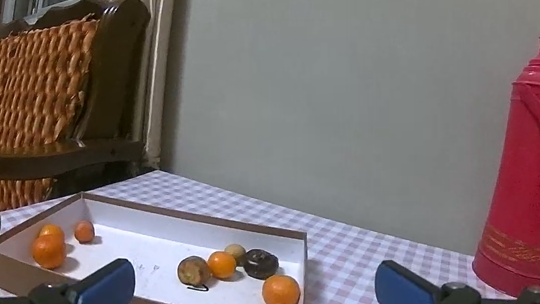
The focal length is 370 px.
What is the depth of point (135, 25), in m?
0.773
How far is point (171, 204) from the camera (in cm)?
64.3
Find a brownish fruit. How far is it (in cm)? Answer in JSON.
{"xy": [85, 231], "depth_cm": 44.2}
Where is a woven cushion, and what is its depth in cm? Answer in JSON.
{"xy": [15, 91], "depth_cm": 88.0}
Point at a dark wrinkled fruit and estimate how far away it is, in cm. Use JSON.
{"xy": [260, 265], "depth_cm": 42.9}
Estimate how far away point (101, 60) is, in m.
0.737
